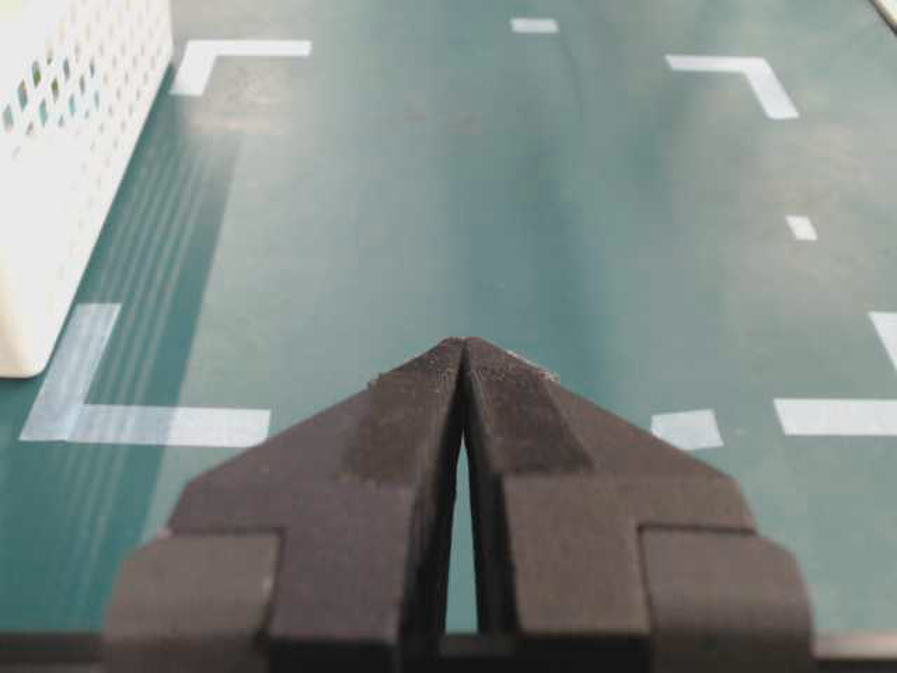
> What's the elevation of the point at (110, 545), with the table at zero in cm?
0.0
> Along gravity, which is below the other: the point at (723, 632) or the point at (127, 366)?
point at (127, 366)
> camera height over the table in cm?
25.8
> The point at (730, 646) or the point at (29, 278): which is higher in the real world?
point at (730, 646)
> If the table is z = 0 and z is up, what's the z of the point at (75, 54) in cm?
8.3
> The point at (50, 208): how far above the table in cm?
4.9
